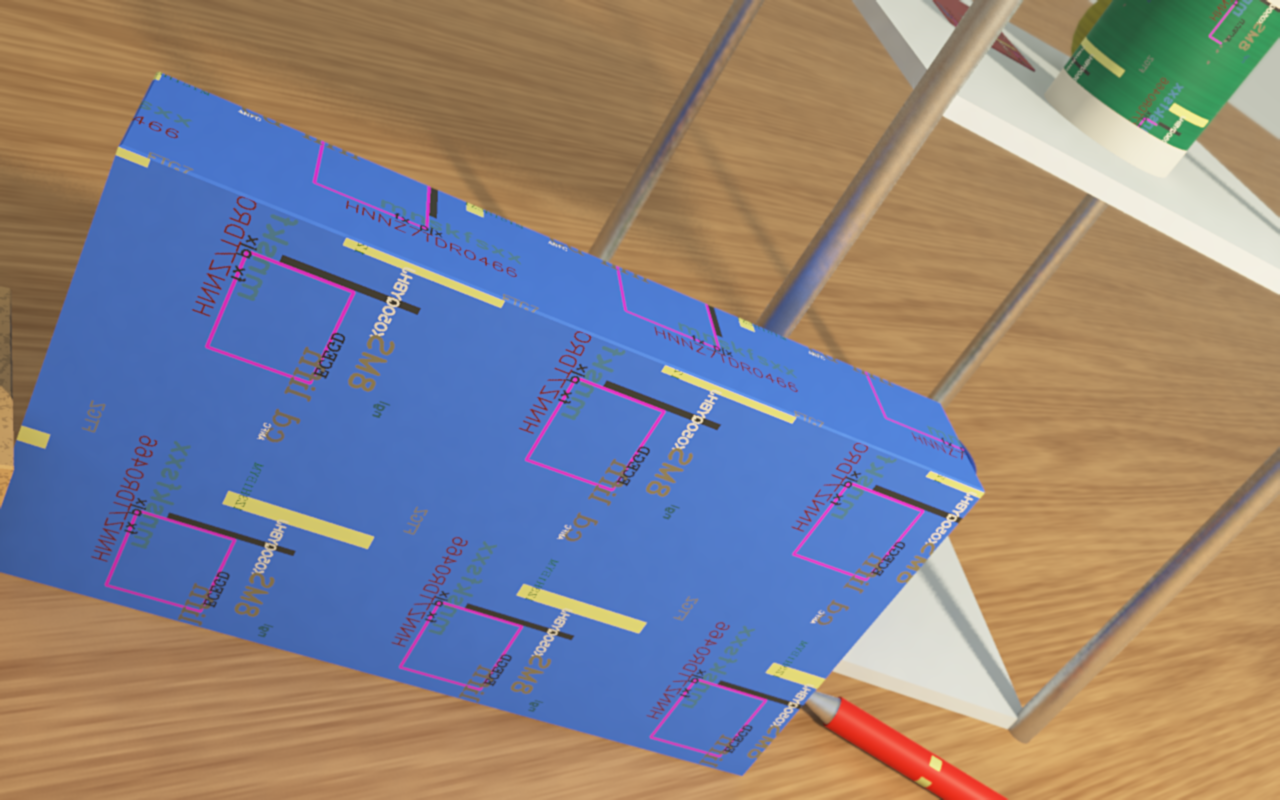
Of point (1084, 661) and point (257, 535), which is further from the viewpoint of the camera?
point (1084, 661)

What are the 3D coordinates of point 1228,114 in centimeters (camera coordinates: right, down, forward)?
(192.5, -93.4, 423.7)

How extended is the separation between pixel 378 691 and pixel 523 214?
0.486 meters

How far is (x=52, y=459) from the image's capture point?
0.446 m

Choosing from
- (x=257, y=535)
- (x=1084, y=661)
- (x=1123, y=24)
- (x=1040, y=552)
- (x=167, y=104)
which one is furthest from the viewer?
(x=1040, y=552)

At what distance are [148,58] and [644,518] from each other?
53.8 centimetres

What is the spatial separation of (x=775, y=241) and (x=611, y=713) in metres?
0.676

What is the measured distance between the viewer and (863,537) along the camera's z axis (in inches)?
20.04

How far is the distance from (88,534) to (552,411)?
174mm

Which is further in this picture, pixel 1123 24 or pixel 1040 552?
pixel 1040 552

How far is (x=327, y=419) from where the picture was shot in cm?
44.9

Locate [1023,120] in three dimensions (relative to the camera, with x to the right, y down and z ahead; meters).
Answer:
(0.158, -0.115, 0.535)

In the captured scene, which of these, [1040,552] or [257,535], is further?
[1040,552]

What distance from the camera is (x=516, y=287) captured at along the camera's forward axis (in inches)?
17.27

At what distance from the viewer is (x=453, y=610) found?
50.8cm

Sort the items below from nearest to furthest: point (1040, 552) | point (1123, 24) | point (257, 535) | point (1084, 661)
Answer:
point (257, 535), point (1123, 24), point (1084, 661), point (1040, 552)

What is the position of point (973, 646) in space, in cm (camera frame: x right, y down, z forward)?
(19.6, 14.5, 76.2)

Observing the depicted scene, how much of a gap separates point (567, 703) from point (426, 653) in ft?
0.218

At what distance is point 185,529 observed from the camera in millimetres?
470

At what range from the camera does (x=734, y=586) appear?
51.7cm

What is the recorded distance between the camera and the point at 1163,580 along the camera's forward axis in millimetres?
667

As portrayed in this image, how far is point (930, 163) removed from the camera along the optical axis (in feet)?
5.488

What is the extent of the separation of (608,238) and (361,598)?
0.373 m
